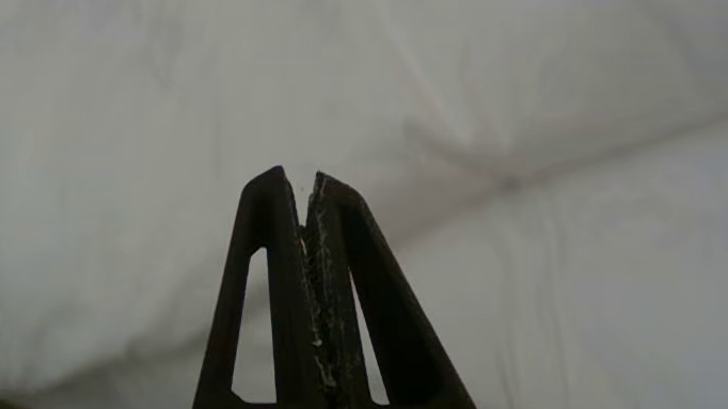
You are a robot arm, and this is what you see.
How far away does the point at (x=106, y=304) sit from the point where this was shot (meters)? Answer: 0.397 m.
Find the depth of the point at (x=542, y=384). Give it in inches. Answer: 15.7 in.
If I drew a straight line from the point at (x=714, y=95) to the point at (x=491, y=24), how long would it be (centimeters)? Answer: 16.0 cm.
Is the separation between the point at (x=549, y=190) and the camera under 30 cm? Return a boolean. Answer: False
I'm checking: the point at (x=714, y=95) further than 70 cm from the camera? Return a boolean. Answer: False
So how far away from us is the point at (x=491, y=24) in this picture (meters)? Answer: 0.399 m.
